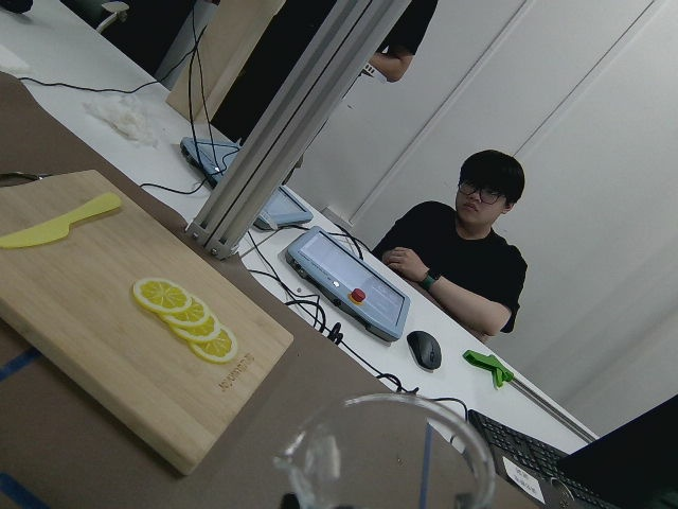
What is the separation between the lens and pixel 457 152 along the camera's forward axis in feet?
7.824

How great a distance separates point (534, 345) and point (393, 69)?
5.579ft

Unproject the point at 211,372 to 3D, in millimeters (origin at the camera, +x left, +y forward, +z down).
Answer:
(124, 473, 116)

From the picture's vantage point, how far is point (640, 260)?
7.715ft

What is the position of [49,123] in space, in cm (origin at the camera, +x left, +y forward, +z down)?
(39.2, 65.8, -17.4)

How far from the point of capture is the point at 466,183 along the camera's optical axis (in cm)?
142.1

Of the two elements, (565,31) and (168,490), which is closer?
(168,490)

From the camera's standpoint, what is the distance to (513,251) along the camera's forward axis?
1.565m

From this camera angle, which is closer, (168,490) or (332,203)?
(168,490)

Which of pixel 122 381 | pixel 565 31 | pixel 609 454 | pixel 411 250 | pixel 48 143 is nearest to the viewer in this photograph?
pixel 122 381

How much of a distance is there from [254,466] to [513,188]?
1167mm

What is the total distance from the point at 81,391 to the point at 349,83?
40.8cm

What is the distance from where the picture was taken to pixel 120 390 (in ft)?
1.302

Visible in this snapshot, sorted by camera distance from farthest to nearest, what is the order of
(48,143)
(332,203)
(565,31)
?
1. (332,203)
2. (565,31)
3. (48,143)

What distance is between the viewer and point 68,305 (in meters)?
0.428

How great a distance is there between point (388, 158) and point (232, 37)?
1.366 metres

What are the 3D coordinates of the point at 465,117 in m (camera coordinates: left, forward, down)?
(-0.595, 2.329, -0.645)

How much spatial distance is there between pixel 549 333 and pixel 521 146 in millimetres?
975

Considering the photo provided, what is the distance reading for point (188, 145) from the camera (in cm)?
108.2

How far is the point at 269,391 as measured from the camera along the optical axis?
52.8cm

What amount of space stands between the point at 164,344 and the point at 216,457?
11.5cm

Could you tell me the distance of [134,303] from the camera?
47.9 cm

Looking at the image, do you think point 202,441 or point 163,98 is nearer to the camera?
point 202,441
